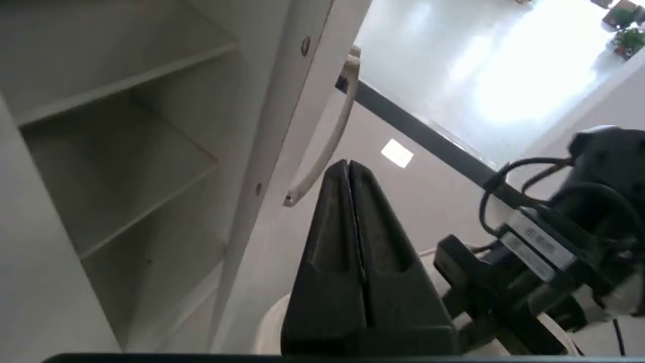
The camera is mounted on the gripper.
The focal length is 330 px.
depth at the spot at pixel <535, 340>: 24 cm
